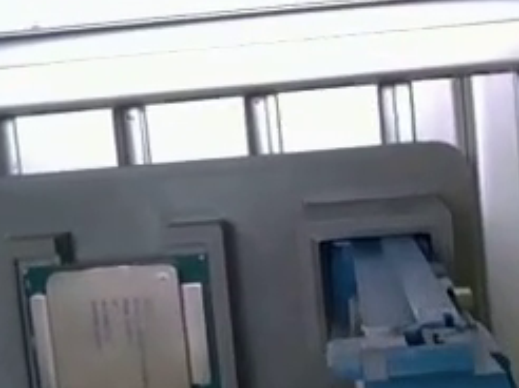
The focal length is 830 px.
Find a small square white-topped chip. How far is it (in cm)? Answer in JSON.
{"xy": [117, 323], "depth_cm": 22.9}
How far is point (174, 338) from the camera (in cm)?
22.9
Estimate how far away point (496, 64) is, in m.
0.243
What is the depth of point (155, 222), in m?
0.240
